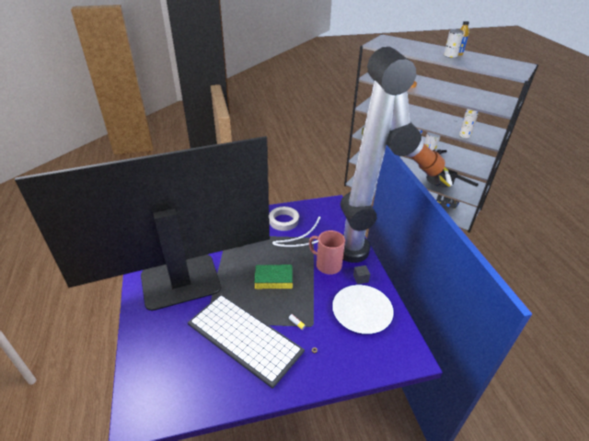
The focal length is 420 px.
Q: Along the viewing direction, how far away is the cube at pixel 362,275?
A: 124 centimetres
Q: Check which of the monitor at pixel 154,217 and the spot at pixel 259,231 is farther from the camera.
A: The spot at pixel 259,231
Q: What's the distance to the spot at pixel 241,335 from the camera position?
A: 110 centimetres
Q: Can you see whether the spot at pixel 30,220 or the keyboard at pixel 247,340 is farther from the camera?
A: The spot at pixel 30,220
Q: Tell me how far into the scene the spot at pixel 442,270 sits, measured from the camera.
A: 126 centimetres
